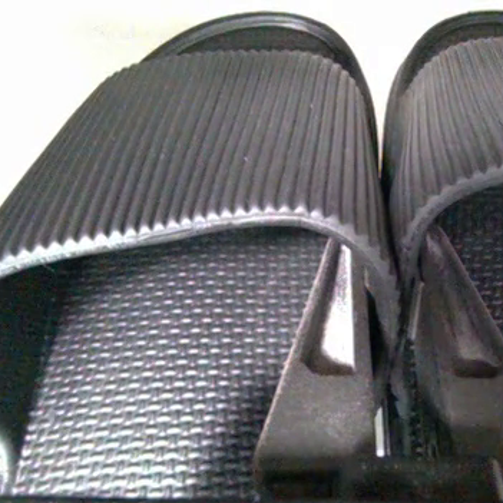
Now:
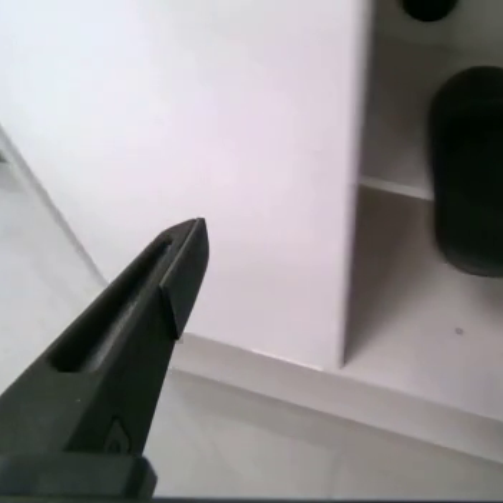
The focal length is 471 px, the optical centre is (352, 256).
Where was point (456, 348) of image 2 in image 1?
out of view
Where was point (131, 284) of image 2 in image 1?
on the gripper
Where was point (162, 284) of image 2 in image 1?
on the gripper
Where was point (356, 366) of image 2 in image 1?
out of view
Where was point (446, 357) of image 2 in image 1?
out of view
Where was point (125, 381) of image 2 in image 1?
on the gripper
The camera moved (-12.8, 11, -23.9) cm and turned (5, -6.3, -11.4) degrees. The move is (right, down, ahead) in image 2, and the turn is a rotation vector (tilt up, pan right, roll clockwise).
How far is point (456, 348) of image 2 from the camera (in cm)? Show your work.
In image 1: out of view, so can't triangulate
Estimated depth: about 50.5 cm
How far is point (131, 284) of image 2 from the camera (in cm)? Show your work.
In image 1: it moves with the camera, so can't triangulate
Estimated depth: about 9.4 cm
